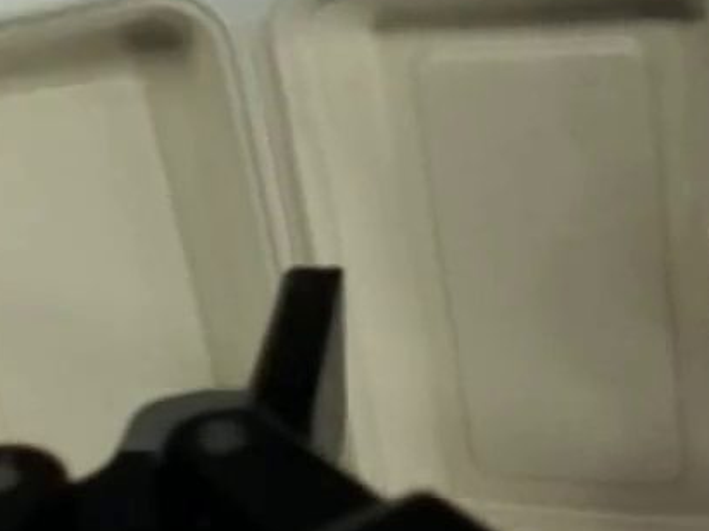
Tell me if the point at [632, 397] is nearer to the camera than 83 cm. True or false?
true

Checking: how far is the point at [202, 138] from my camera right now in cm?
Roughly 42.3 cm from the viewpoint.

From where this photo was taken, how far away is the clamshell container near [533, 252] in cm?
The camera is 40.9 cm from the clamshell container near [533, 252].

From where this photo was taken, how far away is the point at [658, 171] in cm?
The depth is 38.2 cm.

is the camera less than 90 cm away from the point at [21, 50]
True or false?
true

If I'm looking through this camera, how far away is the point at [252, 304] in cm?
I'd estimate 44.4 cm.

I'd like the distance from the camera to the point at [175, 18]. Measure in cm.
39.6 cm.

What depth does the camera see the point at [601, 426] at in cm?
I'd say 42.9 cm.

